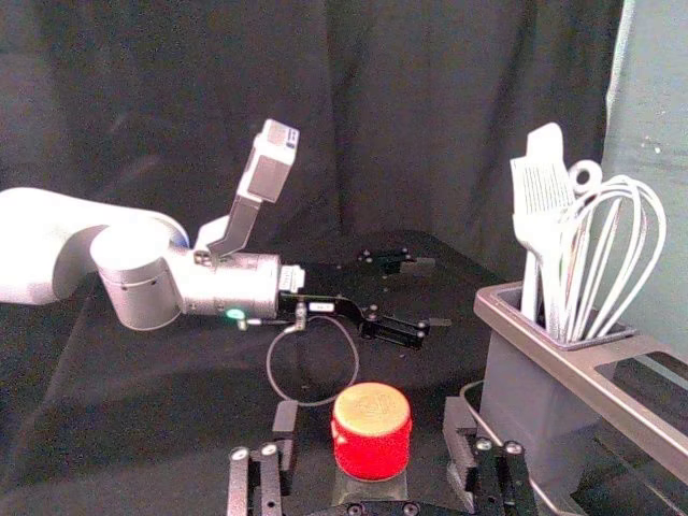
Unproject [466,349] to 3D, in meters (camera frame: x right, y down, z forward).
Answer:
(0.141, 0.105, 0.486)

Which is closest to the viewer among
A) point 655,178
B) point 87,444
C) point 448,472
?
point 448,472

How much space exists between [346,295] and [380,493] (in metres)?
0.218

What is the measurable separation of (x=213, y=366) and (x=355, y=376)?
0.154m

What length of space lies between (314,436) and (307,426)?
0.014m

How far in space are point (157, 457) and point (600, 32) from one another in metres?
0.880

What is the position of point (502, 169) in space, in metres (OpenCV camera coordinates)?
(0.311, -0.175, 0.824)

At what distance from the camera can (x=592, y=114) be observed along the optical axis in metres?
0.748

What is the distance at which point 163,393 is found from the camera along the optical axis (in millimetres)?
418

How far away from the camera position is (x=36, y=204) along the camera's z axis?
0.355 metres

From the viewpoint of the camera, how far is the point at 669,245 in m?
0.701

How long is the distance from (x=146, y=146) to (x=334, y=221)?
0.354 m

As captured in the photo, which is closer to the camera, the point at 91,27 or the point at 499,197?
the point at 91,27

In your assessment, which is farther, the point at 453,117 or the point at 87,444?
the point at 453,117

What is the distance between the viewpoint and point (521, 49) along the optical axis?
0.733 m

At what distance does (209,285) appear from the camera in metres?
0.348

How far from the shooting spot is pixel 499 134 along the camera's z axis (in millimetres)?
796

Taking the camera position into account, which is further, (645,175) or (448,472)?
(645,175)

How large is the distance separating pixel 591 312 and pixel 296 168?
60.7cm

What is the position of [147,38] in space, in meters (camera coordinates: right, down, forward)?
(-0.296, -0.335, 0.635)

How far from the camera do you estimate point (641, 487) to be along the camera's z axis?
32.5 cm

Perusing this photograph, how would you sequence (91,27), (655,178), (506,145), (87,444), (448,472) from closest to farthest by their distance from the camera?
(448,472)
(87,444)
(91,27)
(655,178)
(506,145)

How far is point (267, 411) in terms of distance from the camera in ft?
1.292
